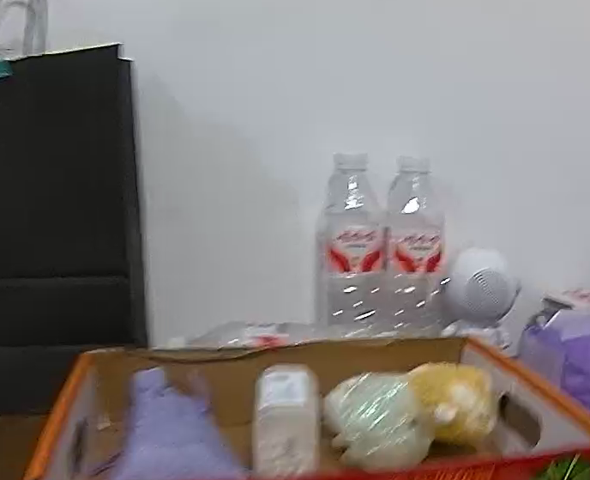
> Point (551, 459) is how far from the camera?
That's 31 cm.
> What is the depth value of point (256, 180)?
Approximately 65 cm.
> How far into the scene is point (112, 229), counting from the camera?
Its depth is about 52 cm.
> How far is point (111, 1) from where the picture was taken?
It's about 61 cm away.
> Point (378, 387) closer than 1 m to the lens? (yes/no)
Yes
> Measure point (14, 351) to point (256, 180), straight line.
Close to 29 cm.
